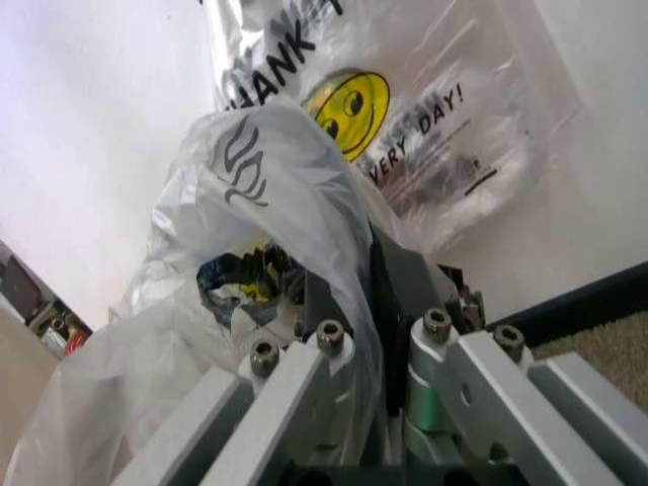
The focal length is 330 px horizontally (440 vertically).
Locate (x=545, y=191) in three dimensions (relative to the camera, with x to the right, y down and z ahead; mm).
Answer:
(250, -44, 364)

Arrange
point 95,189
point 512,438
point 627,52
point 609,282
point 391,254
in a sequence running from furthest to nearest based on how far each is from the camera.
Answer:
point 95,189, point 609,282, point 627,52, point 391,254, point 512,438

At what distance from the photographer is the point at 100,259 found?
26.27 inches

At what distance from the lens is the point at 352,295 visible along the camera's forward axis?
0.344ft

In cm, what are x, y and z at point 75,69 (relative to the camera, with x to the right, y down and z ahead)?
(-35.4, -18.9, 47.3)

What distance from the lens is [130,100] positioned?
18.54 inches

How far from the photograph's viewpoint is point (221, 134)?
0.156 metres

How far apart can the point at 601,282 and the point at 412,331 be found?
43.4 cm

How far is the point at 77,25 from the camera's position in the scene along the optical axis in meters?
0.440

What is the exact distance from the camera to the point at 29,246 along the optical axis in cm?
71.6

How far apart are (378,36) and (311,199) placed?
10.30 inches

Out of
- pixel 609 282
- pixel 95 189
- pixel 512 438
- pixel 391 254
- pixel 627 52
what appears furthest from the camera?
pixel 95 189

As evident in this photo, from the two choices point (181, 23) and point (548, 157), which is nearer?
point (548, 157)

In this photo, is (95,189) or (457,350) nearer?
(457,350)

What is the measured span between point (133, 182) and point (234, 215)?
0.483 meters

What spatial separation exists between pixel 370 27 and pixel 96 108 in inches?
16.59

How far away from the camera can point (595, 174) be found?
34.4cm

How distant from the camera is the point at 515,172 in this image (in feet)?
1.142

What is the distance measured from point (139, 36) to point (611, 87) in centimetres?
52.7

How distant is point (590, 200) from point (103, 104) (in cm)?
64.3

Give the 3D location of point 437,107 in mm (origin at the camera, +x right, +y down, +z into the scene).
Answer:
(125, -109, 349)

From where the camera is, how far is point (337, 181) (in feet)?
0.428

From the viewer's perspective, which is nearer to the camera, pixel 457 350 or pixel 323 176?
pixel 457 350
